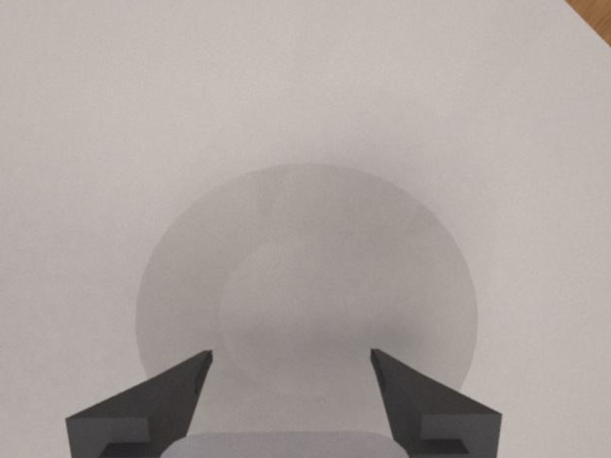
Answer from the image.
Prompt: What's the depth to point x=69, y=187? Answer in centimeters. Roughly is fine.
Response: 18 centimeters

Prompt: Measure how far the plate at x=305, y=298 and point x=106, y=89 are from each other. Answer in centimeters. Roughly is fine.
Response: 17 centimeters

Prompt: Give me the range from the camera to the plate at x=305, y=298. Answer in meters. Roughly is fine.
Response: 0.19 meters

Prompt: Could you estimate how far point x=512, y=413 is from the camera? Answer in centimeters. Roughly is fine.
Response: 21 centimeters

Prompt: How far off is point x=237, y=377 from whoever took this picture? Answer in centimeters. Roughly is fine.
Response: 20 centimeters

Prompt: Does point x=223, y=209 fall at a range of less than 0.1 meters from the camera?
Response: No

